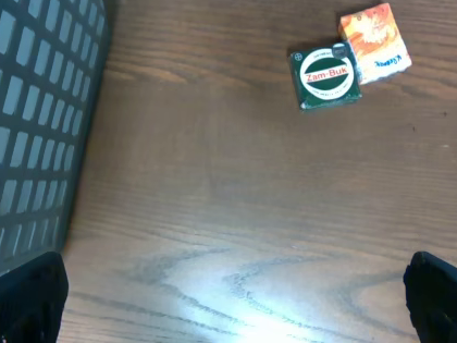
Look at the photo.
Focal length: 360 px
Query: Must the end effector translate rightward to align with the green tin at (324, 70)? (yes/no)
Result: yes
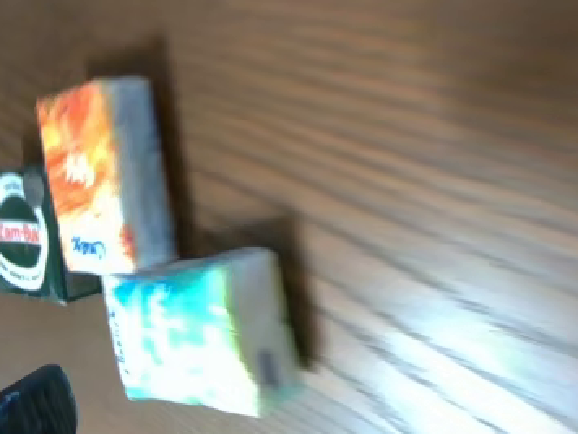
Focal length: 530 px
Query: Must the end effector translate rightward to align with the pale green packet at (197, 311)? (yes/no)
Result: no
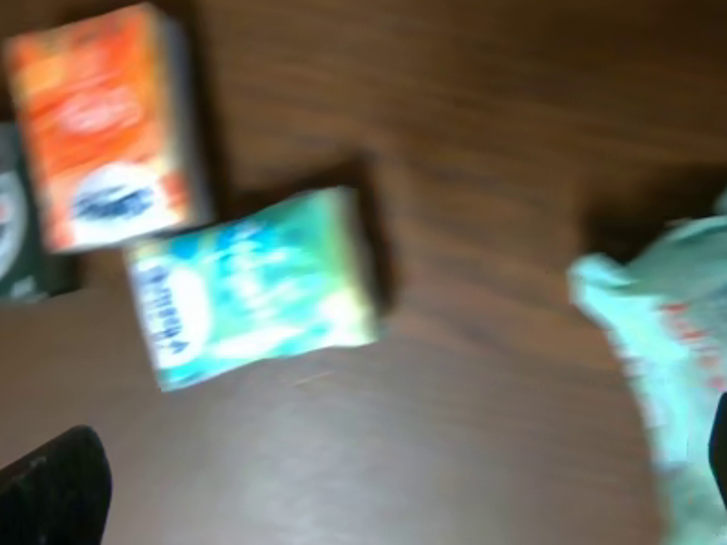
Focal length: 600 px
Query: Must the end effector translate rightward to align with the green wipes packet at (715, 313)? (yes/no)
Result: yes
